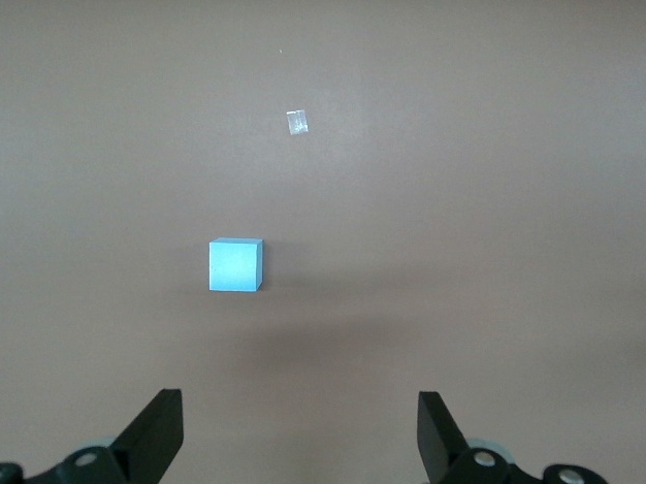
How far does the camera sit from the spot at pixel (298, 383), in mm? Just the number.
584
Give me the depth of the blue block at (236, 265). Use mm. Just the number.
496
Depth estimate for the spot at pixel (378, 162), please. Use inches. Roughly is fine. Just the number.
21
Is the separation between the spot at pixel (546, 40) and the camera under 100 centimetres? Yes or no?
yes
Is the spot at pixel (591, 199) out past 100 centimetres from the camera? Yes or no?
no
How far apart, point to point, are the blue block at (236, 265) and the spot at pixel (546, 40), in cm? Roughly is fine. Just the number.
50
